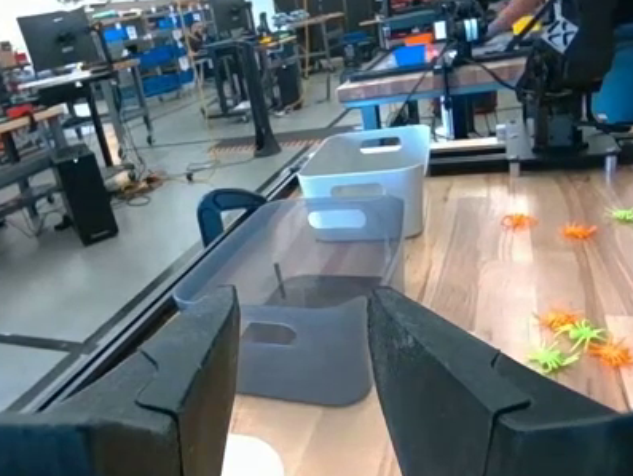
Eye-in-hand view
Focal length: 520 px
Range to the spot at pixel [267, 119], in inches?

180.2 in

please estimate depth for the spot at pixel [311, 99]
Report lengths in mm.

5592 mm

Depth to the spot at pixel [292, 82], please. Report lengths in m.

5.342 m

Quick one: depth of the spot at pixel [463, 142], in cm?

82.1 cm

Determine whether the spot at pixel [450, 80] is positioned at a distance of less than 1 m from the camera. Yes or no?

No

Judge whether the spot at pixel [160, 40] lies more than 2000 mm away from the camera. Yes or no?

Yes

